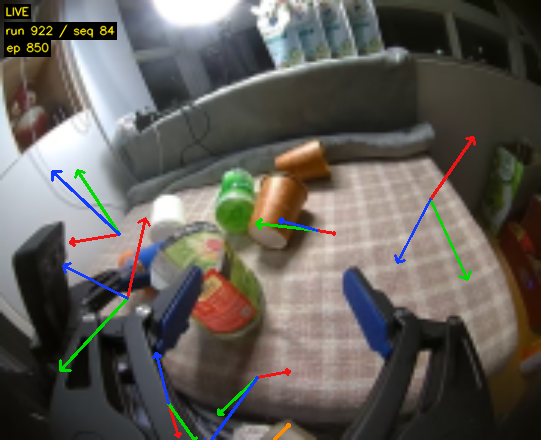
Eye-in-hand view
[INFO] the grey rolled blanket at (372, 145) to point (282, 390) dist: 390 mm
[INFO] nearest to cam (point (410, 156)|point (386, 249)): point (386, 249)
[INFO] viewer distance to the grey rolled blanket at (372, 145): 338 mm
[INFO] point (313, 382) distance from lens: 135 mm
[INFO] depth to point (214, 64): 992 mm
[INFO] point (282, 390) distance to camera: 136 mm
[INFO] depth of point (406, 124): 346 mm
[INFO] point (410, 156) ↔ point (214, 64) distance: 1198 mm
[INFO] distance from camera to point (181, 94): 1000 mm
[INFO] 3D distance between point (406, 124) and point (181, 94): 1164 mm
